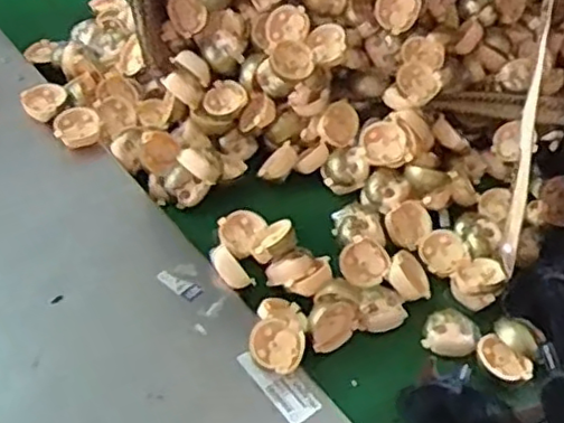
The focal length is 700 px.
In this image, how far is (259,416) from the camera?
57.7 centimetres

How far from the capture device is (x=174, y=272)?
66.4 cm

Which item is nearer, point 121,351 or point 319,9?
point 121,351

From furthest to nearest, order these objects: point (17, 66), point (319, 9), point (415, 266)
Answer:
point (17, 66)
point (319, 9)
point (415, 266)

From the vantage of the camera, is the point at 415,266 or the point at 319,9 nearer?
the point at 415,266

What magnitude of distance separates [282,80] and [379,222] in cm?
18.2

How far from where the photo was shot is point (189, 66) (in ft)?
2.562

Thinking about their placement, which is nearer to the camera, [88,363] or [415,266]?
[88,363]

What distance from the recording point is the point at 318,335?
24.82 inches

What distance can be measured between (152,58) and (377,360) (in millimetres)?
418

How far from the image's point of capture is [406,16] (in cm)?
77.5

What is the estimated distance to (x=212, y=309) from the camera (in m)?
0.642

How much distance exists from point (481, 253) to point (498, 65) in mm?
233

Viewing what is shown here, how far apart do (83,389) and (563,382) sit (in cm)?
38.6

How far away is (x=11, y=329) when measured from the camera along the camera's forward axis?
60.9cm

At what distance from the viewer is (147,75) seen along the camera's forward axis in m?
0.819

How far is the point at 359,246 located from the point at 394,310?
7.2 centimetres

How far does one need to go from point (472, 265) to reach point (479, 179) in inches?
5.90

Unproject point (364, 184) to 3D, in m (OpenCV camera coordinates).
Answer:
(0.090, -0.030, 0.769)

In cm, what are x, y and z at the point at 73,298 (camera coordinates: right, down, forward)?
(-18.8, 7.8, 63.3)

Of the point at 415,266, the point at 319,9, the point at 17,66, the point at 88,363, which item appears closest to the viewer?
the point at 88,363

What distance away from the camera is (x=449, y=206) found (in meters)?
0.771

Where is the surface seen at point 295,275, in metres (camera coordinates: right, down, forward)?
(0.013, 0.061, 0.665)
